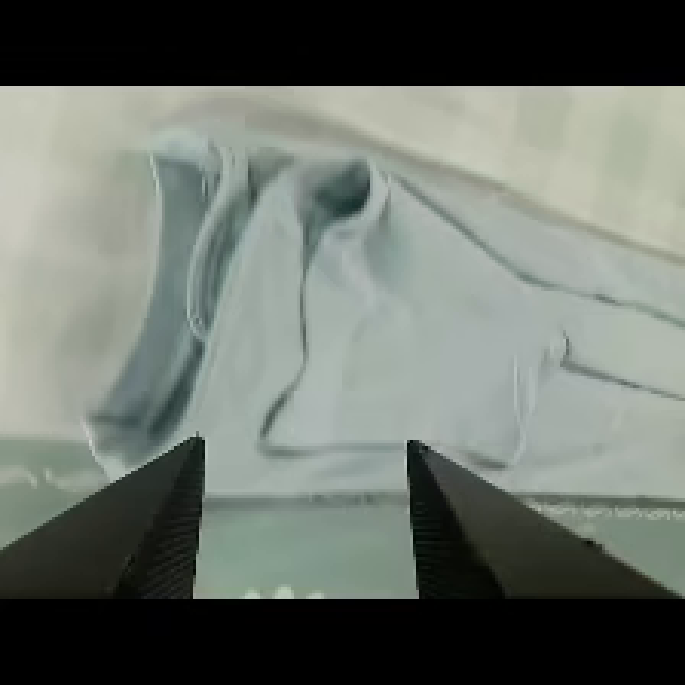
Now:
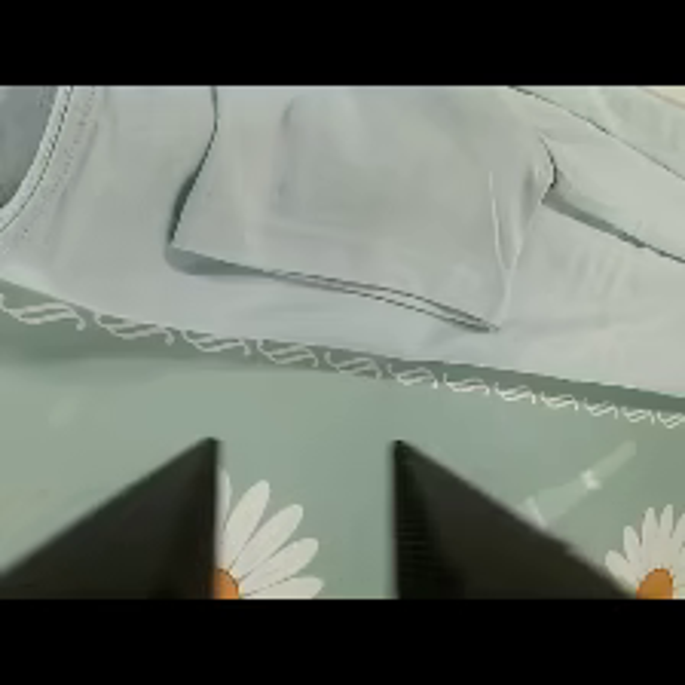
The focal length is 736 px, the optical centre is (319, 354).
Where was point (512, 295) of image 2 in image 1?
[527, 433]
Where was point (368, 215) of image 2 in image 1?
[412, 385]
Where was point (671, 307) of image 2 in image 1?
[663, 426]
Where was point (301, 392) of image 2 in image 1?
[352, 531]
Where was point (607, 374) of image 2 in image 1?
[603, 487]
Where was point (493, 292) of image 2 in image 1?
[512, 433]
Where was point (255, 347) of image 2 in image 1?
[318, 500]
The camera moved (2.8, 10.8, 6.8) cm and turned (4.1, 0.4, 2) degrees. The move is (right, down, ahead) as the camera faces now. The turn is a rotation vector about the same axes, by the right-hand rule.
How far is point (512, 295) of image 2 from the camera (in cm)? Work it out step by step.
Same point in image 1: (527, 433)
Lens distortion: small
Corrected for the turn = (527, 433) rotated by (-4.1, -0.4, -2) degrees = (527, 479)
Disparity in y = 479 − 295 = 184 px
Pixels from centre = 479 − 354 = 125 px
Depth = (focal length × move down − pixels from centre × move ahead) / disparity = (736 × 10.8 − 125 × 6.8) / 184 = (7948.8 − 850) / 184 = 7098.8 / 184 = 38.6 cm
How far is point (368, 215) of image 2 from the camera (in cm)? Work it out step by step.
Same point in image 1: (412, 385)
Lens distortion: small
Corrected for the turn = (412, 385) rotated by (-4.1, -0.4, -2) degrees = (409, 435)
Disparity in y = 435 − 215 = 220 px
Pixels from centre = 435 − 354 = 81 px
Depth = (focal length × move down − pixels from centre × move ahead) / disparity = (736 × 10.8 − 81 × 6.8) / 220 = (7948.8 − 550.8) / 220 = 7398 / 220 = 33.6 cm
